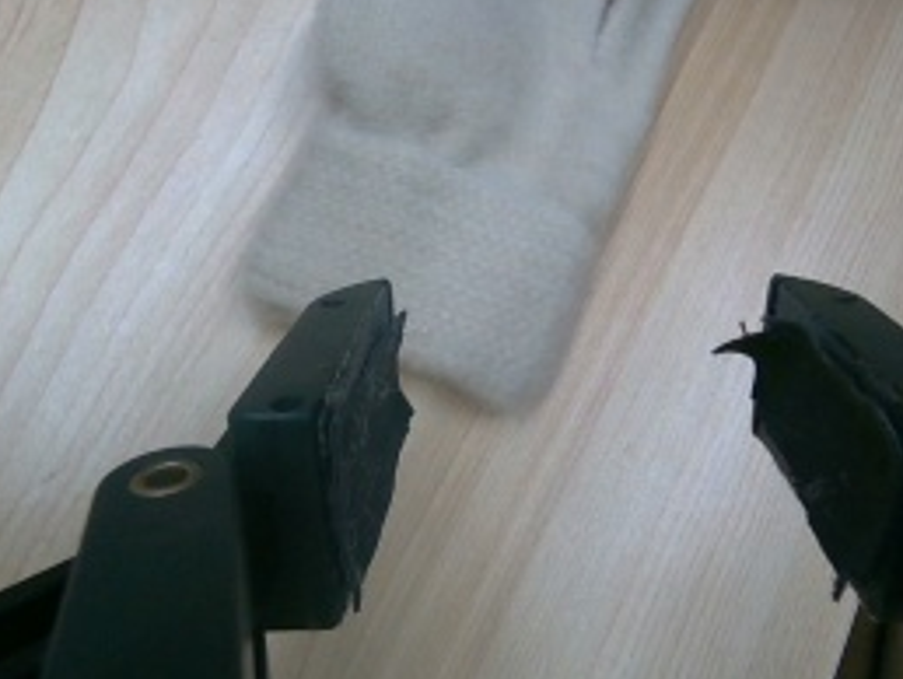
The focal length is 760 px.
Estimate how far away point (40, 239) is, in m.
0.183
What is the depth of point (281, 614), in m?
0.082
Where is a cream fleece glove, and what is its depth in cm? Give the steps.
Position in the image: (495, 36)
Edge pixels: (316, 66), (626, 177)
Span in the image = √((626 − 316)² + (177 − 66)²) = 329 px
Physical span ≈ 8.3 cm
Distance from the camera = focal length × physical span / span in the image = 760 × 8.3 / 329 = 19.2 cm
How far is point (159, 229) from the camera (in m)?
0.188
